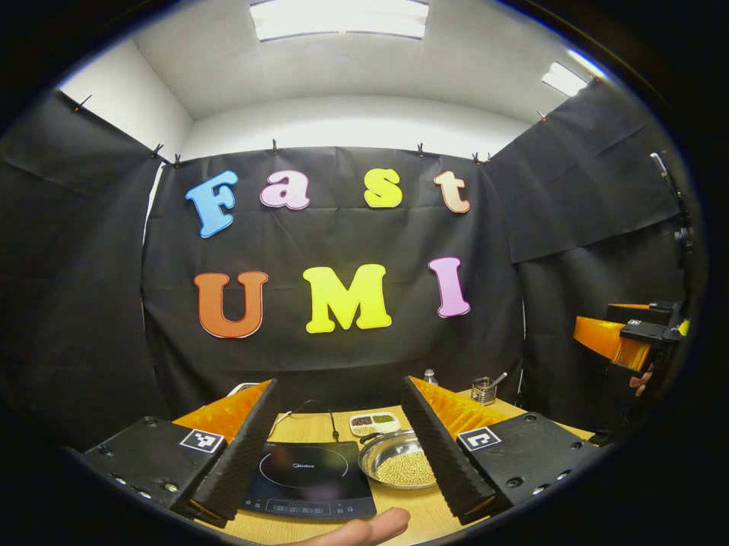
What's the z-distance of the point at (377, 114) from the camera? (in millimeters)
=> 1490 mm
How far is the point at (463, 258) from where the picture was taken? (in millimeters)
=> 1026 mm
What's the range from the camera to the point at (479, 193)? (in millimeters)
=> 1104 mm
Q: distance between the point at (479, 193) and the point at (345, 226)? (in millimeters)
=> 731 mm
I need to know: is the point at (345, 226) over 500 mm from the camera?
=> yep
Looking at this photo, what's the depth of the point at (452, 225)? (in millimeters)
=> 1077 mm
